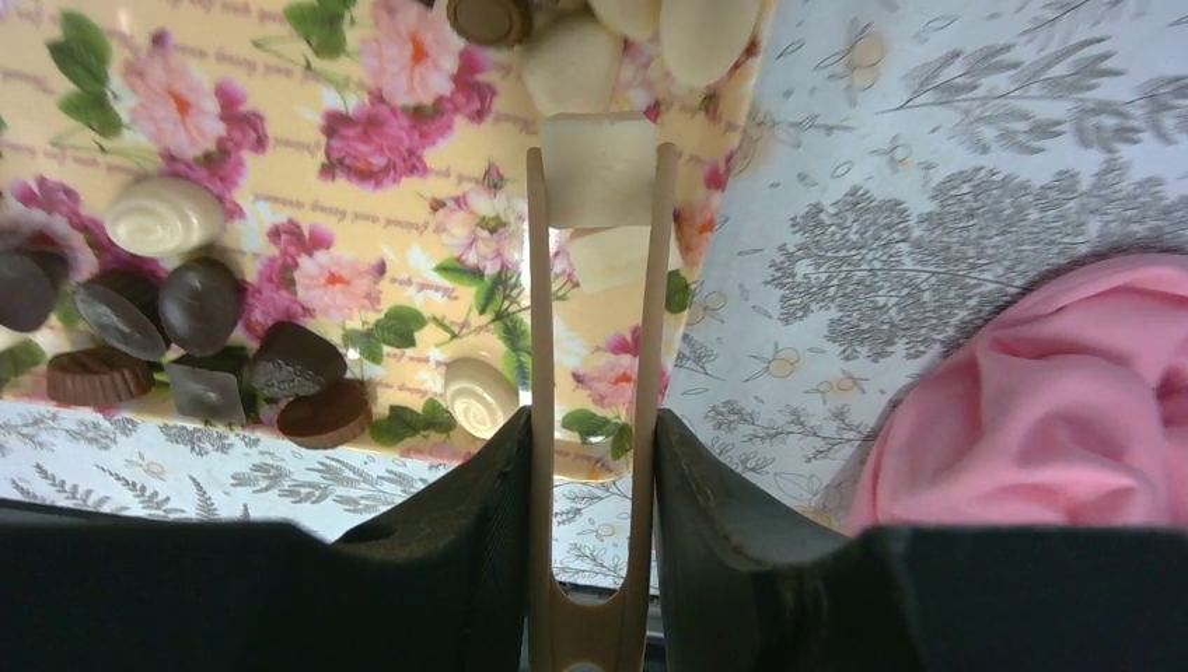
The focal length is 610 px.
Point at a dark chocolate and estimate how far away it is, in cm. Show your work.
Position in the image: (294, 367)
Edge pixels: (259, 346), (325, 386)
Size in pixels = √((325 − 259)² + (386 − 346)²) = 77 px
Actual size ≈ 2.9 cm
Depth = focal length × actual size / size in pixels = 610 × 2.9 / 77 = 23.0 cm
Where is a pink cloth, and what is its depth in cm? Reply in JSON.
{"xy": [1033, 434], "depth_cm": 21.0}
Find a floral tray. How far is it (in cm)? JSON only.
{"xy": [324, 108], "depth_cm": 19.5}
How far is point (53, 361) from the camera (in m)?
0.23
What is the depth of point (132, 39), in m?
0.18
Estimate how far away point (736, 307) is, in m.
0.24
